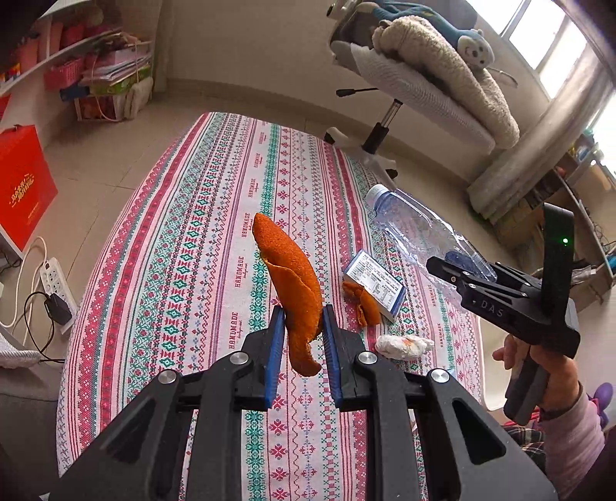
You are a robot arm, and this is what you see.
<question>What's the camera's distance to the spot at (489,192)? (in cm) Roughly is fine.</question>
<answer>111 centimeters</answer>
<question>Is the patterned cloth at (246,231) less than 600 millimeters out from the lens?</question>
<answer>yes</answer>
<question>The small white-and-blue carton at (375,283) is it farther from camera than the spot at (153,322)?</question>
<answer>yes</answer>
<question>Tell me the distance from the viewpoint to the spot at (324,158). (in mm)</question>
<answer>461 millimeters</answer>
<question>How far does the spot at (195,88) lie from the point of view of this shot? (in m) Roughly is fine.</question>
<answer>0.91 meters</answer>
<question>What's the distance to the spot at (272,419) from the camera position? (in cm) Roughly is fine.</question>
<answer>20 centimeters</answer>
